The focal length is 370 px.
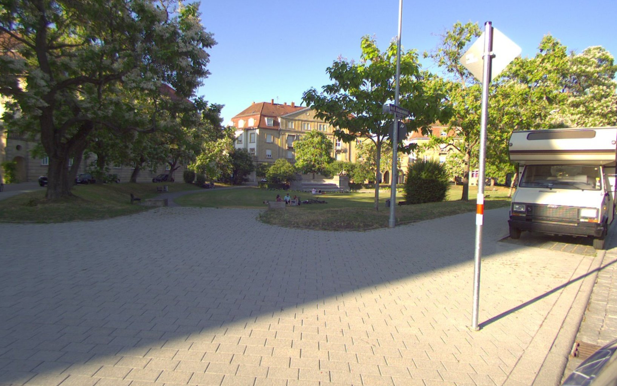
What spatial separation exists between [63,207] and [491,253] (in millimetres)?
12114

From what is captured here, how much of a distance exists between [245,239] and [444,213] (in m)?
10.1

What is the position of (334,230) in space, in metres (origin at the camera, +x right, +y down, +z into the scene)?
(0.65, 0.90, 9.48)

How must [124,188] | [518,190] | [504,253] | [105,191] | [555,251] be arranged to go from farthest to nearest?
[124,188], [105,191], [518,190], [555,251], [504,253]

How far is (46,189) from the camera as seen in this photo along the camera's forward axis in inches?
543

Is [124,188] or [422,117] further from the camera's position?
[124,188]

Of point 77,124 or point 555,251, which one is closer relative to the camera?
point 555,251

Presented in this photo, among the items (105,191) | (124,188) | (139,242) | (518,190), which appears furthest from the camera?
(124,188)

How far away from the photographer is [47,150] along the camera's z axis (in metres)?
13.7

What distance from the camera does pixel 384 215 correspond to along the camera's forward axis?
1196 cm

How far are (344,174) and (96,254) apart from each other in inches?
2902

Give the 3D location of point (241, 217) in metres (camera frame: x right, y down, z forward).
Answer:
(-2.05, 0.70, 11.25)

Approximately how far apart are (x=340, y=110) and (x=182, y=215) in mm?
6414

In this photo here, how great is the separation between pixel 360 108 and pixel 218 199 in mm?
23368

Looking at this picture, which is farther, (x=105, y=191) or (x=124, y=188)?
(x=124, y=188)

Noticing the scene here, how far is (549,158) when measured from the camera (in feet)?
32.3

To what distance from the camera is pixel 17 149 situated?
47.6 meters

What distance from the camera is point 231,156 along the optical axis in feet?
202

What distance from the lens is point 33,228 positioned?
8.31m

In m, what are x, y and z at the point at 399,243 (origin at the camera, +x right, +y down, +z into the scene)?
(1.94, 1.05, 8.19)

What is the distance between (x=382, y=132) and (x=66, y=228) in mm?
10304

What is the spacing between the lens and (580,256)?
7882 mm

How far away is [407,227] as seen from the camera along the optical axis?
1080 cm
